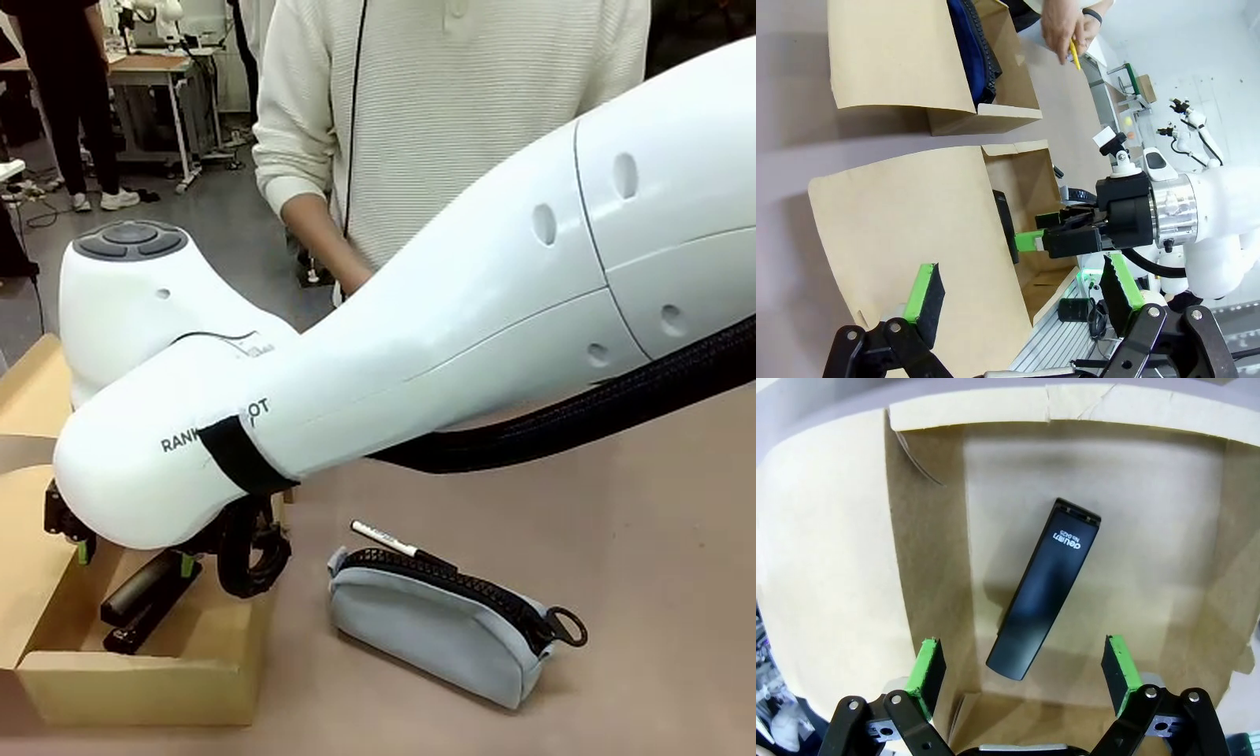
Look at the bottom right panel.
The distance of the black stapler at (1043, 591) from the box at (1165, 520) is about 9.8 cm.
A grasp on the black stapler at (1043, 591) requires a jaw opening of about 2.9 cm.
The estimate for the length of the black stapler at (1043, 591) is 12.2 cm.
